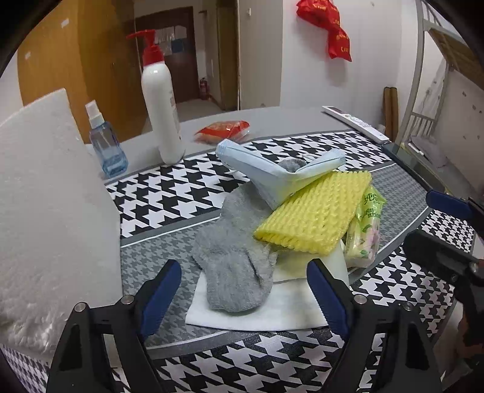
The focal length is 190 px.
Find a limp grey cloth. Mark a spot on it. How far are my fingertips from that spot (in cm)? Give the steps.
Where the fingertips would meet: pixel (243, 258), depth ≈ 13.1 cm
Limp grey cloth: pixel (237, 264), depth ≈ 13.2 cm
Ahead = object depth - fingertip depth = 13.2 - 13.1 = 0.1 cm
Right of the fingertips ≈ -0.4 cm
Down from the fingertips ≈ 0.5 cm
Total distance = sqrt(ahead^2 + right^2 + down^2) = sqrt(0.1^2 + (-0.4)^2 + 0.5^2) = 0.6 cm
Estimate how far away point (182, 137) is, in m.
0.31
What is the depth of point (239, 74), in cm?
157.1
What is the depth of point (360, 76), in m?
1.10
